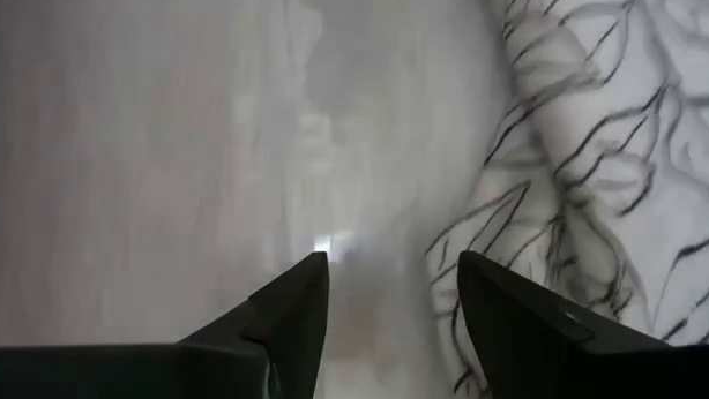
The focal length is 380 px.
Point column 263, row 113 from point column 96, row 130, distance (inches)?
3.0 inches
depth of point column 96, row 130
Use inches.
6.5 inches
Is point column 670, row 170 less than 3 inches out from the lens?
no
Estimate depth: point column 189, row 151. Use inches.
6.2 inches
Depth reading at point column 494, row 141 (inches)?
5.7 inches
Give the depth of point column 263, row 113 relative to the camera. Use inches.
6.1 inches
